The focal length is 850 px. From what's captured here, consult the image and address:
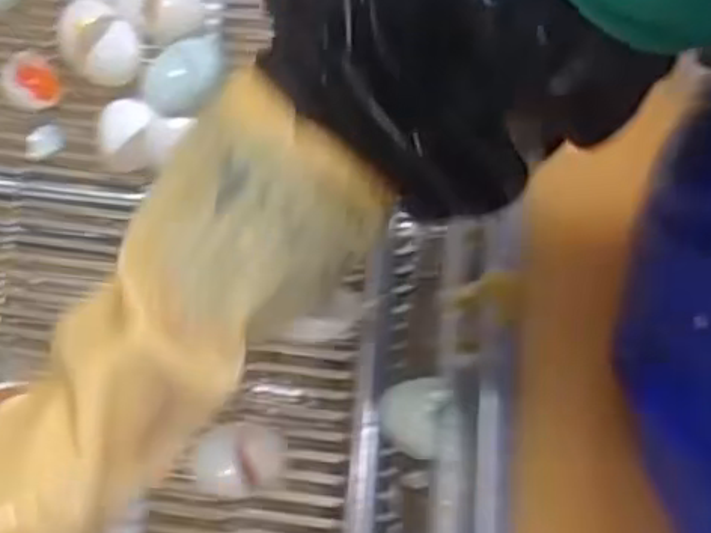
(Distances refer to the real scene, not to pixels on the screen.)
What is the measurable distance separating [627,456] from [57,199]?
364 mm

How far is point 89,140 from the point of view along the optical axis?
55.4 centimetres

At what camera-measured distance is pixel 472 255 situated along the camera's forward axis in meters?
0.483

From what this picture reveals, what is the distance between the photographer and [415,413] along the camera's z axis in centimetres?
46.6

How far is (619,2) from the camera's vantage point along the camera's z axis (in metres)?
0.268

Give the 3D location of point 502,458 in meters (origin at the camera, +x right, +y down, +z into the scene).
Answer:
(0.069, 0.098, 0.452)

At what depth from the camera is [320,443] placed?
1.648ft

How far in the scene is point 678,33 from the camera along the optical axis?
0.897 ft

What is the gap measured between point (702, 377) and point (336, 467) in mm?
224

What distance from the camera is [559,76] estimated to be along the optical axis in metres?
0.291

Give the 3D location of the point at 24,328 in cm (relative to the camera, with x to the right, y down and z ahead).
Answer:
(-20.8, 3.9, 50.3)

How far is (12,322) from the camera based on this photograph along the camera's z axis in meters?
0.502

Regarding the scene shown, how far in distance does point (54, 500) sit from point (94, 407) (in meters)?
0.043

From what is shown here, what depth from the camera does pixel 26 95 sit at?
0.538 metres

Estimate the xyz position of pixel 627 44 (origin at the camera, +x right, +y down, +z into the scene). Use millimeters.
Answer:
(76, -65, 283)
